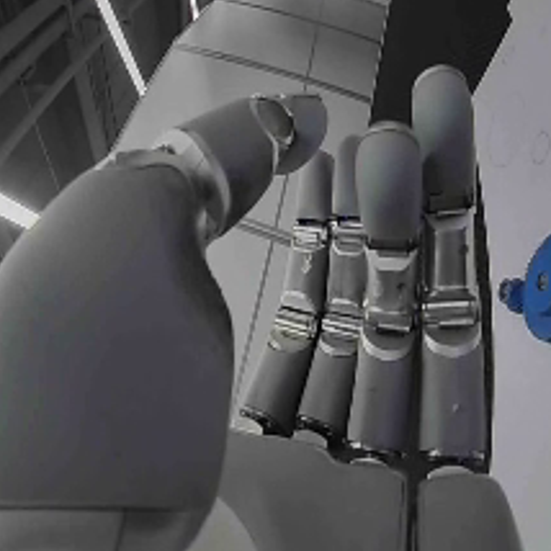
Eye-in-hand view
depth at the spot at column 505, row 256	29.3 centimetres.
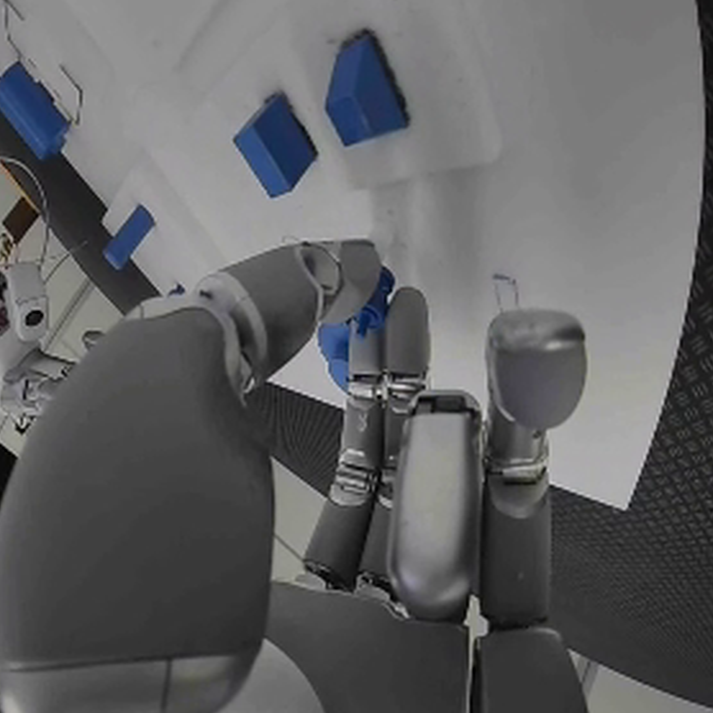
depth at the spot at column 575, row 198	8.7 centimetres.
